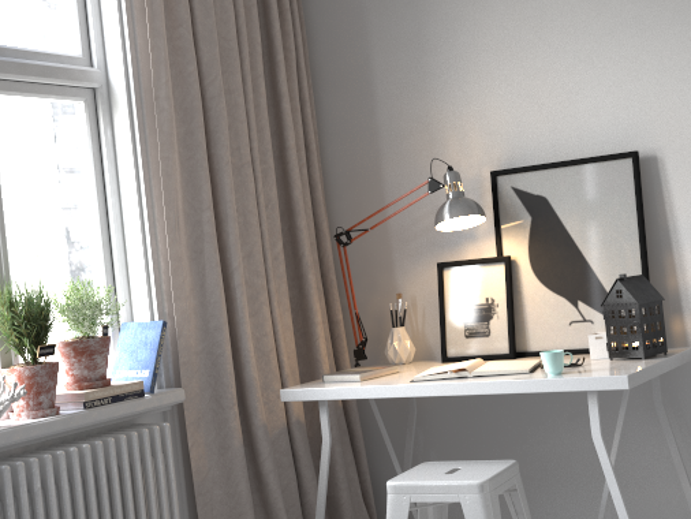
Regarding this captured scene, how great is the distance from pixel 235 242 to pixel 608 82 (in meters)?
1.27

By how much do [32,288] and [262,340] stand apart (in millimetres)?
885

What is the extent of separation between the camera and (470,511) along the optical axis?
127 inches

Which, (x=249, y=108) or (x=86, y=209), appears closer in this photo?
(x=86, y=209)

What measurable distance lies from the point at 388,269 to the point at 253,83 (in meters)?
0.80

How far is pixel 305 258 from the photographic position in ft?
13.5

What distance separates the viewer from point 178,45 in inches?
146

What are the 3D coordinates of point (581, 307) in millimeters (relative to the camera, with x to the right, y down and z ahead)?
(742, 153, 3826)

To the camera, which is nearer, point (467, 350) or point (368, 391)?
point (368, 391)

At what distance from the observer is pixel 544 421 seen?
3994mm

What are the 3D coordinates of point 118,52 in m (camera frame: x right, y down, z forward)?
(-0.69, -0.63, 3.66)

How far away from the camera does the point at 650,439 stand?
12.5 feet

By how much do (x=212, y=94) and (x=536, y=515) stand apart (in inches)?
68.4

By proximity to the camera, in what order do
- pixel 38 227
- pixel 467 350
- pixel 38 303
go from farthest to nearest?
pixel 467 350
pixel 38 227
pixel 38 303

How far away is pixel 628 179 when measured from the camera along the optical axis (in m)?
3.75

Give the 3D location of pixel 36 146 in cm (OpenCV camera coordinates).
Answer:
(-89, -32, 348)

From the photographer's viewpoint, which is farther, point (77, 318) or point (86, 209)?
point (86, 209)

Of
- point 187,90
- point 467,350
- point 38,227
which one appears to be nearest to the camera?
point 38,227

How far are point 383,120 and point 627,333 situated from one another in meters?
1.23

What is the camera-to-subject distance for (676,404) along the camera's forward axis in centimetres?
377

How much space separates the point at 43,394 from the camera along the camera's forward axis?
125 inches

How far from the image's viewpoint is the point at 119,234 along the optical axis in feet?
12.1

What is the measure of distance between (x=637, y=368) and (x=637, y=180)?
704 millimetres
